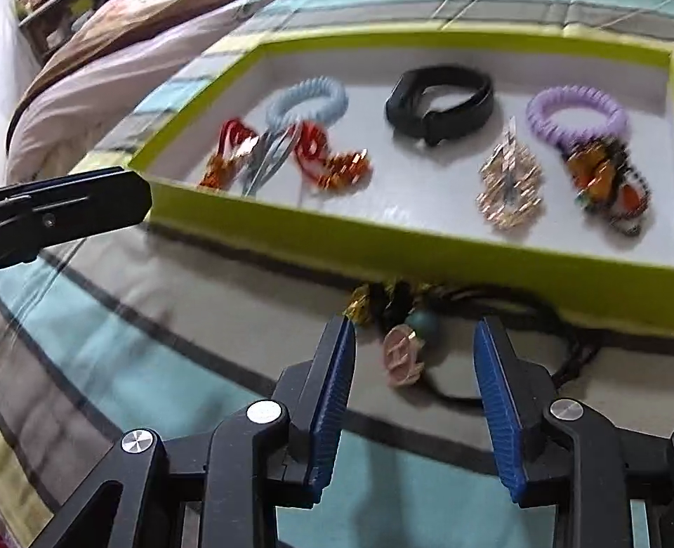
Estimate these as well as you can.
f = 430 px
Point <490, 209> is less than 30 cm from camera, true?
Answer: yes
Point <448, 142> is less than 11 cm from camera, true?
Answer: no
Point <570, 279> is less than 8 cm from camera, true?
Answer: no
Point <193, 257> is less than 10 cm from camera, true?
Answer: no
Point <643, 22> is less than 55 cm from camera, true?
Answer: yes
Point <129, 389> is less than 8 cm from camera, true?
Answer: no
